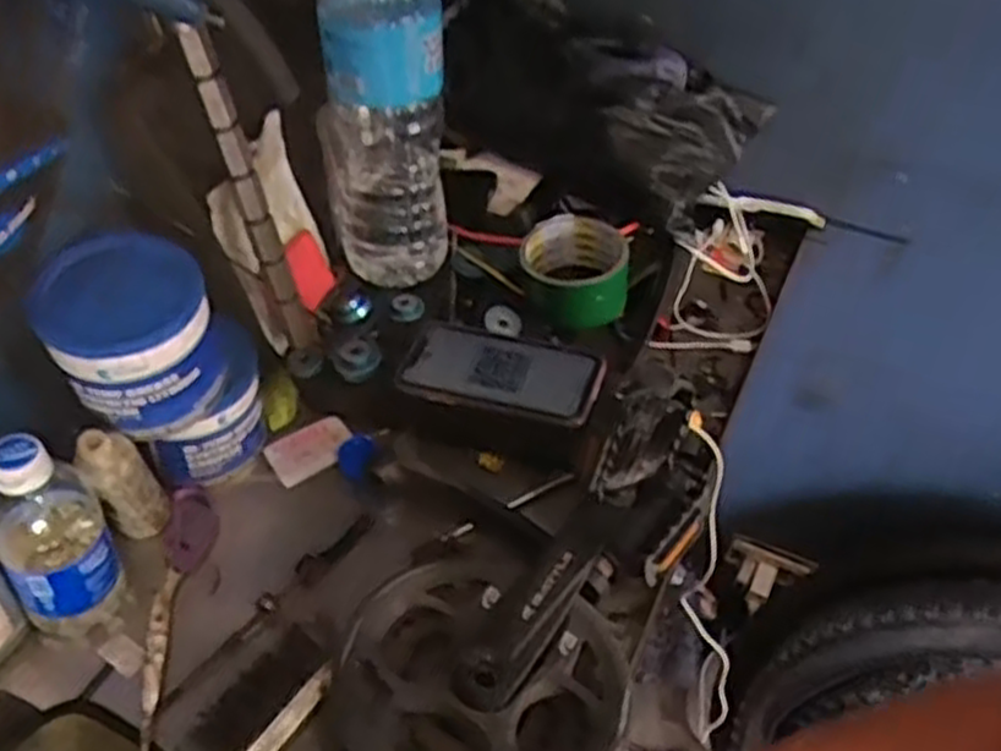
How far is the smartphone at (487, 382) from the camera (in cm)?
71.9
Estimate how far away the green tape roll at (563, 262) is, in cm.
75.8
